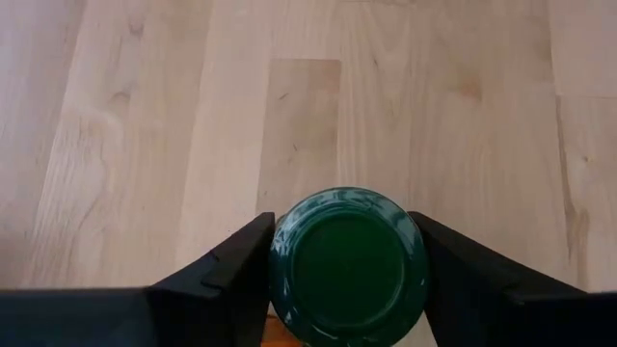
Measured from the fingertips, the green-lidded jar seen at x=348, y=265 is 2.9 cm away.
